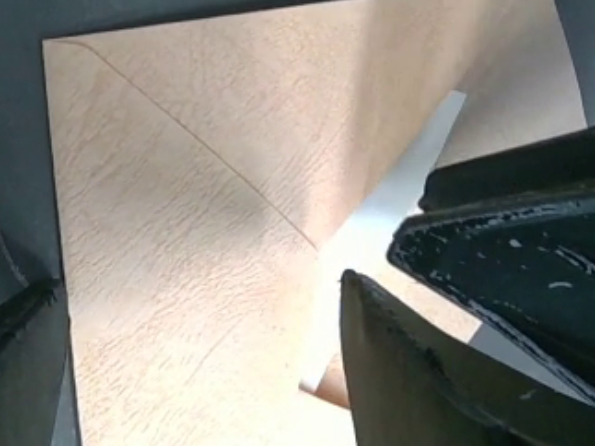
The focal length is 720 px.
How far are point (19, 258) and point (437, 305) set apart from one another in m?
0.149

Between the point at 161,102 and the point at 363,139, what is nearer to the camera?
the point at 161,102

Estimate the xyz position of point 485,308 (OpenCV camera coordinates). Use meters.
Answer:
(0.041, 0.019, 0.169)

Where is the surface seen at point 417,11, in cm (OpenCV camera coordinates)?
(2.7, -4.8, 16.8)

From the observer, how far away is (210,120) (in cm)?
14.8

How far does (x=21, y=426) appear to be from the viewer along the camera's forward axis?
10.9 centimetres

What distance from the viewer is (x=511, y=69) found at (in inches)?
7.90

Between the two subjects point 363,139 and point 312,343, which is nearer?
point 363,139

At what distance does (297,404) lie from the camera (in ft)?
0.741

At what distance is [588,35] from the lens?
0.222 meters

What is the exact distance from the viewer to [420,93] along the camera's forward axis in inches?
7.20

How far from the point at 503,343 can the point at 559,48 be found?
0.130 m

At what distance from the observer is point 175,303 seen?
169 mm

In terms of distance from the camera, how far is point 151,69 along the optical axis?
5.23 inches

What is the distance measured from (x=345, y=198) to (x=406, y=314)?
0.221 feet

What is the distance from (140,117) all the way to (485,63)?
0.322ft

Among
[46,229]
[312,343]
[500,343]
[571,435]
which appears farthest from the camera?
[500,343]

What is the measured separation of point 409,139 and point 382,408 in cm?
9.0

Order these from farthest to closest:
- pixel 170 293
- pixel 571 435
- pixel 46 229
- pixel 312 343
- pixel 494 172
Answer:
1. pixel 312 343
2. pixel 494 172
3. pixel 170 293
4. pixel 46 229
5. pixel 571 435

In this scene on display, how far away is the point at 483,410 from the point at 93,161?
0.085 m

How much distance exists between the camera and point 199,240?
0.163 meters

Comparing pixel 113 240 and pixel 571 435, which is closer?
pixel 571 435

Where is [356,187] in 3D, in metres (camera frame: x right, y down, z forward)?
(0.014, -0.009, 0.187)
